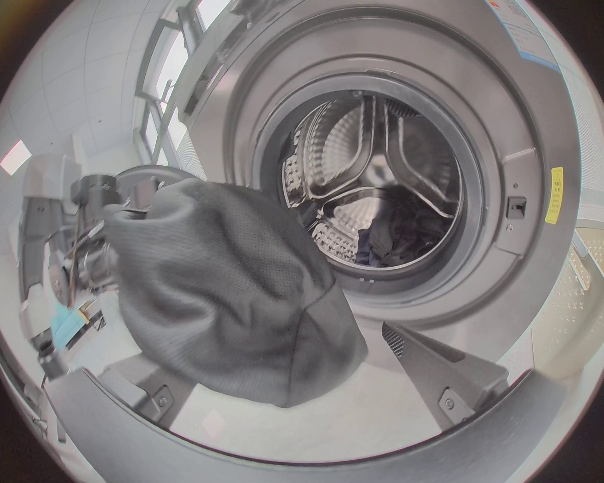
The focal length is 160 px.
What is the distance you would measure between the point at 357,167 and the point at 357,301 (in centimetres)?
34.0

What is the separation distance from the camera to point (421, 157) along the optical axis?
316 millimetres

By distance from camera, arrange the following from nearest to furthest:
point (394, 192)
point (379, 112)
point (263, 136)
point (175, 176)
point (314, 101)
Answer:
1. point (314, 101)
2. point (263, 136)
3. point (175, 176)
4. point (379, 112)
5. point (394, 192)

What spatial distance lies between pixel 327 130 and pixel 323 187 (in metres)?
0.18

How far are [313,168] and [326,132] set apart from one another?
12.4 centimetres

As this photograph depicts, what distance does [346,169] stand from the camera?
0.44 meters

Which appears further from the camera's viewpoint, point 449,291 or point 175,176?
point 175,176

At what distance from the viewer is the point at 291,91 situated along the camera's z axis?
14.3cm

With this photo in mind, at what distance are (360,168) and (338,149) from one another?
89 millimetres

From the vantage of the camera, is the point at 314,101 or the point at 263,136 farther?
the point at 263,136

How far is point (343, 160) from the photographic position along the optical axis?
1.418 ft

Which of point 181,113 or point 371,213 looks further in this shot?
point 371,213

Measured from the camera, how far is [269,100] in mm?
165

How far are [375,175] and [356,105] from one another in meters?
0.20

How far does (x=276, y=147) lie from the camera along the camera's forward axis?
22.4 cm

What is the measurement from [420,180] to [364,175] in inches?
5.81

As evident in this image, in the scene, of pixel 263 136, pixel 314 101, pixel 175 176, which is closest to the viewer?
pixel 314 101

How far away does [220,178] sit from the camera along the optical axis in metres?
0.31

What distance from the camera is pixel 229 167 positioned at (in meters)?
0.27

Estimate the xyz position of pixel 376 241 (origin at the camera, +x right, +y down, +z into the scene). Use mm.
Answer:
(150, 2, 315)

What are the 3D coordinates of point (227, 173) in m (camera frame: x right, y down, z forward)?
(-0.144, -0.131, 0.286)

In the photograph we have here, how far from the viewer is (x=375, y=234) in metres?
0.32

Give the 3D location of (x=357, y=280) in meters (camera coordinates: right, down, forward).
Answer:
(0.105, 0.077, 0.301)
